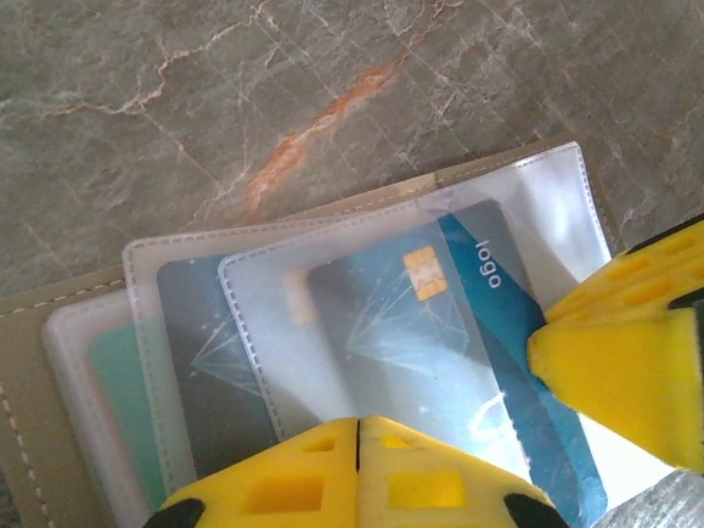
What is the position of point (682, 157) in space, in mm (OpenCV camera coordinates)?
(125, -40, 177)

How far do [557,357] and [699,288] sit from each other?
0.03 meters

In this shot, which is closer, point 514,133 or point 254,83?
point 254,83

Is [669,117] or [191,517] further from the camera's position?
[669,117]

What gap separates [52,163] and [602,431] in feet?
0.46

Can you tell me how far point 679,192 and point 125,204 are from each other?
183 millimetres

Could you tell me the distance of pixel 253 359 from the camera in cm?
9.4

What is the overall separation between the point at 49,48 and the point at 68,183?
0.03 metres

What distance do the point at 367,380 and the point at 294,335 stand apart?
0.02m

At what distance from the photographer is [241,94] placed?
109 mm

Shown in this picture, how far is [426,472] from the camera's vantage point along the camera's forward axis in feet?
0.23

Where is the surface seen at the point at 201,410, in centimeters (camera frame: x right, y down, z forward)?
(-2.9, 2.8, 9.1)

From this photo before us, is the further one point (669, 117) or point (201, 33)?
point (669, 117)

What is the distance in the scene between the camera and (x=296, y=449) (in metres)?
0.08

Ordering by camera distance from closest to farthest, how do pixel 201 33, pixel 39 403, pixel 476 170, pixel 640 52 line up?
1. pixel 39 403
2. pixel 201 33
3. pixel 476 170
4. pixel 640 52

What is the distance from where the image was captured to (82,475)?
0.280 feet

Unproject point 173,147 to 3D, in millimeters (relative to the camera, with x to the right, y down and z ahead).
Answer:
(-37, -24, 101)

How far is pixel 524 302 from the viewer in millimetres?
120

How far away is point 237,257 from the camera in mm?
98

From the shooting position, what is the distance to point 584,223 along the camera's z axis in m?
0.14

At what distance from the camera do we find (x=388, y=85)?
0.13m

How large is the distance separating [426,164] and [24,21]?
92 millimetres

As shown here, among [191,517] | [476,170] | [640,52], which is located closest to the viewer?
[191,517]
